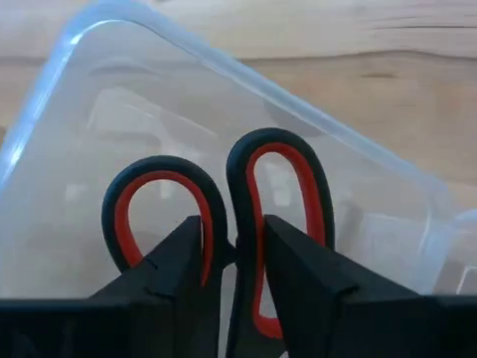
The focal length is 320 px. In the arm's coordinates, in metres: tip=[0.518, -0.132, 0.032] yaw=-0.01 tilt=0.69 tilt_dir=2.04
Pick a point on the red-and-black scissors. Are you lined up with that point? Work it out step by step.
Red-and-black scissors: at (254, 339)
Spot straight below the gripper: (240, 234)
Error right in the image ~ 0.002 m
Error up in the image ~ -0.036 m
Image right, in the arm's axes = (cos(yaw), sin(yaw)) = (cos(-0.01), sin(-0.01)) = (1.000, -0.010)
Image up, in the arm's axes = (-sin(yaw), cos(yaw)) = (0.010, 1.000)
Move = error right * image right + error up * image up = 0.002 * (1.000, -0.010) + (-0.036) * (0.010, 1.000) = (0.002, -0.036) m
New position = tip + move = (0.518, -0.132) + (0.002, -0.036) = (0.520, -0.168) m
Length of the move = sqrt(0.002**2 + (-0.036)**2) = 0.036 m
Lined up (within 0.02 m)? 0.036 >= 0.02, so no
